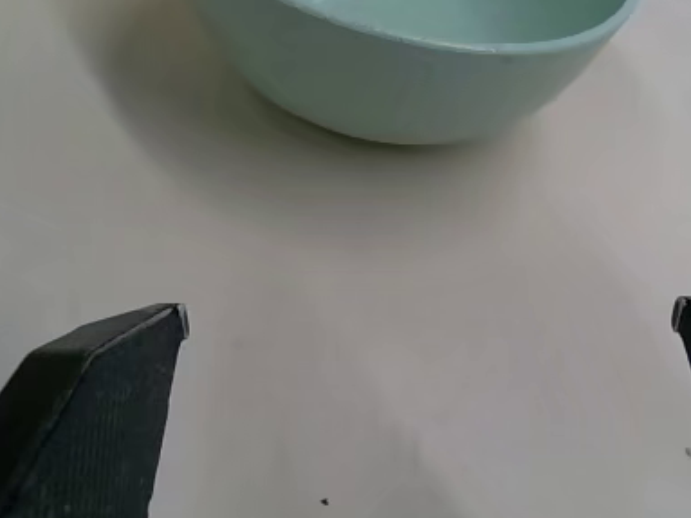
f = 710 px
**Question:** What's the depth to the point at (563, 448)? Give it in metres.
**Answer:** Maybe 0.162 metres.

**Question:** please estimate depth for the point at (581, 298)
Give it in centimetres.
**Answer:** Estimated at 19.1 centimetres.

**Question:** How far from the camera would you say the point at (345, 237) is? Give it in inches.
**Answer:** Maybe 7.6 inches.

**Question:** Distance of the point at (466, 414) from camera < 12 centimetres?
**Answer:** no

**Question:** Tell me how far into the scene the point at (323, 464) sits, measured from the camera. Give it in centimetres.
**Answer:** Close to 15.0 centimetres.

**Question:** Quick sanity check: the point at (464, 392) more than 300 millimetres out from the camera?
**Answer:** no

